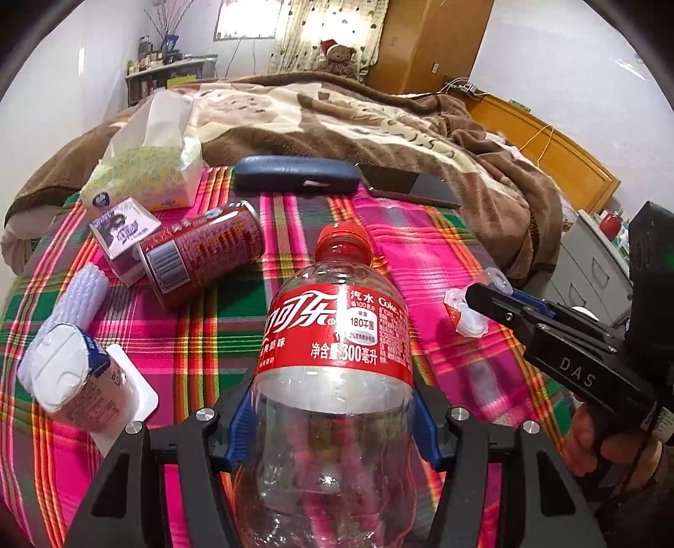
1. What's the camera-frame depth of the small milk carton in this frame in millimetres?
143 millimetres.
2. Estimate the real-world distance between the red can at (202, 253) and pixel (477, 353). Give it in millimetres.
216 millimetres.
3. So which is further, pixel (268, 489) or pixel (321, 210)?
Pixel (321, 210).
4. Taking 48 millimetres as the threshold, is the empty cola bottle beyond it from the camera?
Yep.
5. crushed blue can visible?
Nope.
